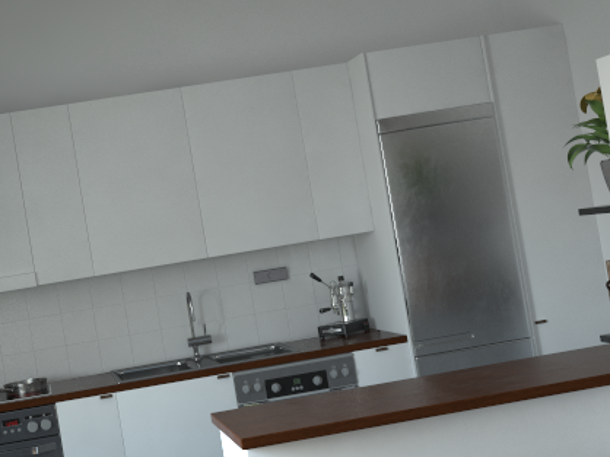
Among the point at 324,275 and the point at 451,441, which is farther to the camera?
the point at 324,275

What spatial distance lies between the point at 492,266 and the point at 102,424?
212 centimetres

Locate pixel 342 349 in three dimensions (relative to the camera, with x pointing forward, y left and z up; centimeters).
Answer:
(658, -18, -61)

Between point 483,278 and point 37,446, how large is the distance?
2396 mm

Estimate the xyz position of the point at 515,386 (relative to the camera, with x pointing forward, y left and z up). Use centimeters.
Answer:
(440, -69, -52)

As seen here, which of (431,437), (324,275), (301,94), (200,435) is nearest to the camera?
(431,437)

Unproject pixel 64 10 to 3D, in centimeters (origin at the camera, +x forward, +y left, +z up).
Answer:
(708, 133, 121)

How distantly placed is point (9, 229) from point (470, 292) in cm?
237

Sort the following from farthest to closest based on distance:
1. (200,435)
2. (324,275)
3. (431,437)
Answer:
(324,275) > (200,435) > (431,437)

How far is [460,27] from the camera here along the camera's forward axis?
755cm

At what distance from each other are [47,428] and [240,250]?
1.37m

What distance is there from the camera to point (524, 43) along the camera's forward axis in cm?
683

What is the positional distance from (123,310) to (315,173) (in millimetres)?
1314

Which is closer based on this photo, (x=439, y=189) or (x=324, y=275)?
(x=439, y=189)

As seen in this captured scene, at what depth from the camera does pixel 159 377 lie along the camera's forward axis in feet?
21.0

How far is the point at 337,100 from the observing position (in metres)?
6.91

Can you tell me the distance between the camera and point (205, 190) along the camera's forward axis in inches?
266

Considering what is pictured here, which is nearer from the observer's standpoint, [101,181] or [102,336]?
[101,181]

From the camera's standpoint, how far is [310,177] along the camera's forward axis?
6.87 meters

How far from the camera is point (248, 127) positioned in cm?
681

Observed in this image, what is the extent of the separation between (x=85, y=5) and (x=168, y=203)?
4.23ft

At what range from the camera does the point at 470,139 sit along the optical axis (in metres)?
6.72

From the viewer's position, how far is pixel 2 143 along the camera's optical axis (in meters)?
6.54
